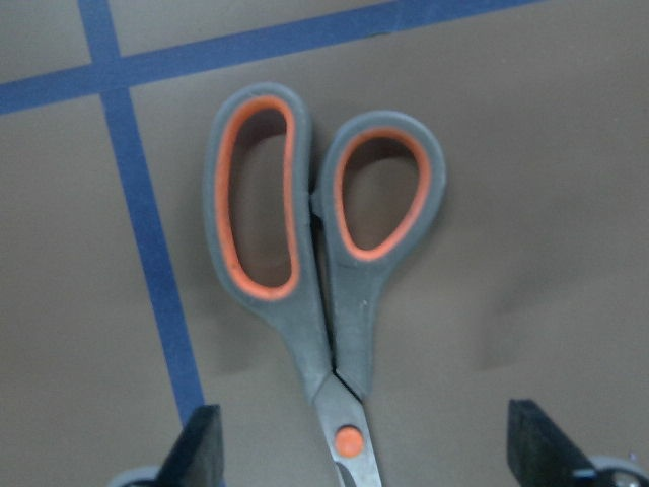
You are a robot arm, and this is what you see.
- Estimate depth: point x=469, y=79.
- It's roughly 0.159 m from the lens.
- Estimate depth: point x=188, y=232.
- It's roughly 0.162 m from the lens.
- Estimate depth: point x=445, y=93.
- It's roughly 0.160 m from the lens.
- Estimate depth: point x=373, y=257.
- It's roughly 0.152 m from the lens.
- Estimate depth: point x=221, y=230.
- It's roughly 0.157 m from the lens.
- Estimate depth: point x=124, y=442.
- It's roughly 0.168 m from the lens.
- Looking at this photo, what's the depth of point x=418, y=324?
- Maybe 0.165 m.
